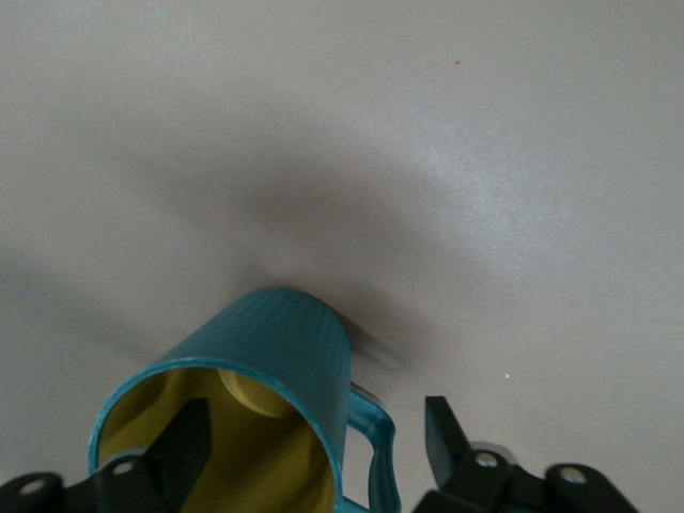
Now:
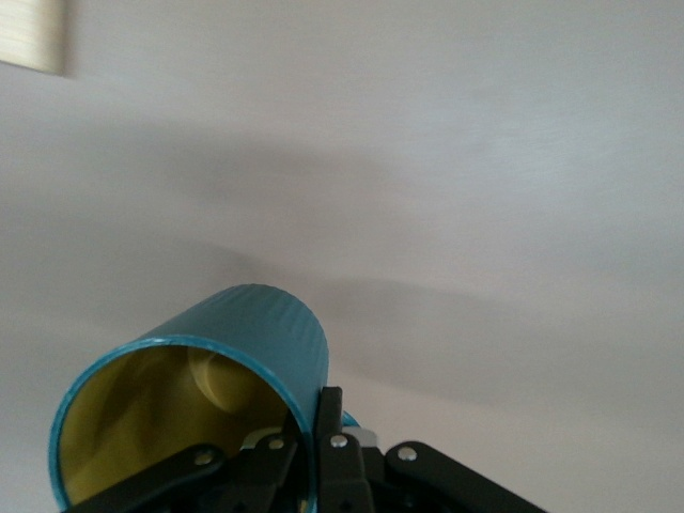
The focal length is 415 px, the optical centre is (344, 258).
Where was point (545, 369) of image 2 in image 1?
[149, 302]
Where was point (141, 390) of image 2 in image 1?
moved
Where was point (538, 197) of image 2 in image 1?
[170, 53]
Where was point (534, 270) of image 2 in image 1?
[152, 158]
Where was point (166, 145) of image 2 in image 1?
out of view
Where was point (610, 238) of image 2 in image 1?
[253, 143]
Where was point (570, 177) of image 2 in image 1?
[214, 39]
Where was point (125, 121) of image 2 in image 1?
out of view
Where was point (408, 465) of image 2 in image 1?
on the gripper
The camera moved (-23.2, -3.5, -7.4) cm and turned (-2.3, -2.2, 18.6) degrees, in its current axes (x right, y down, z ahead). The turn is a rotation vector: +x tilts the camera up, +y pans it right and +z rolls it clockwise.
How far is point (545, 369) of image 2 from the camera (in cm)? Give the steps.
In image 1: (149, 302)
Lens distortion: small
With the camera's turn undone = (149, 302) rotated by (2.3, 2.2, -18.6) degrees = (190, 341)
Disparity in x = 190 - 545 = -355 px
Pixels from centre = 190 - 344 = -154 px
Depth = (focal length * move right - pixels from centre * move ahead) / disparity = (415 * (-23.2) - (-154) * (-7.4)) / (-355) = (-9628 - 1139.6) / (-355) = -10767.6 / (-355) = 30.3 cm
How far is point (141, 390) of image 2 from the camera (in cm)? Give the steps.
In image 1: it moved, so can't triangulate
Estimated depth ~ 17.7 cm
